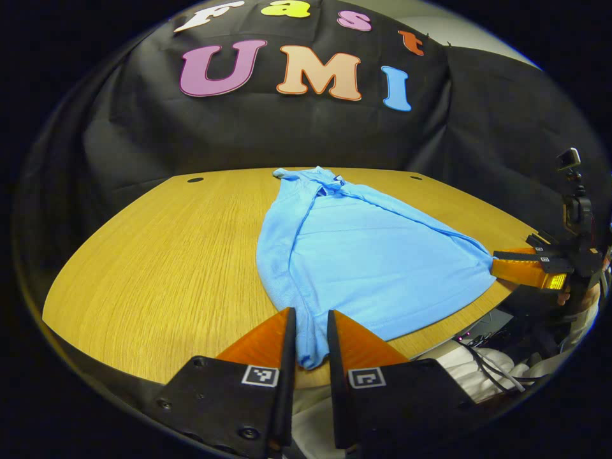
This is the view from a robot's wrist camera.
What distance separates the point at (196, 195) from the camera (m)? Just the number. 0.43
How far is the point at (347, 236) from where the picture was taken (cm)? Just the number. 27
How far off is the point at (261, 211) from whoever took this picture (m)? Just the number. 0.35
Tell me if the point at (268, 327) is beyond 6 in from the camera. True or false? false
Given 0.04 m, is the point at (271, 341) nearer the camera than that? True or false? false
